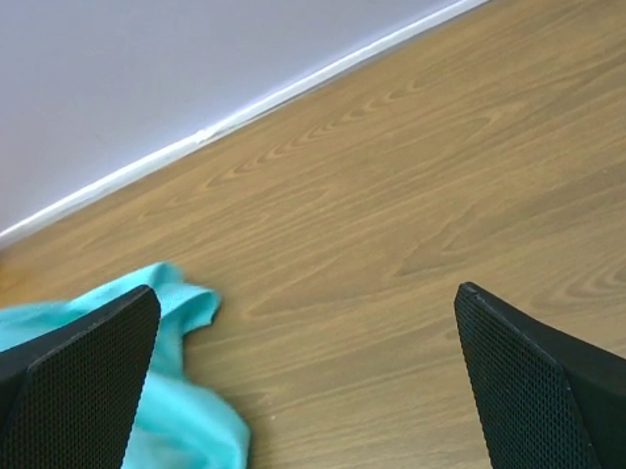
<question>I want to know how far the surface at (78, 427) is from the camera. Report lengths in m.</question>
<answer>0.103 metres</answer>
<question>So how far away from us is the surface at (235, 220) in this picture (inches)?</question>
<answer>20.0 inches</answer>
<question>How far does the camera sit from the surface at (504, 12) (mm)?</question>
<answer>461 millimetres</answer>
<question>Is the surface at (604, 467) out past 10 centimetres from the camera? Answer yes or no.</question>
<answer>no</answer>
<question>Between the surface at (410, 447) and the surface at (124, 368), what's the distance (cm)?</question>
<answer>24.4 centimetres</answer>
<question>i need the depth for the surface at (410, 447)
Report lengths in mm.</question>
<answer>322 millimetres</answer>
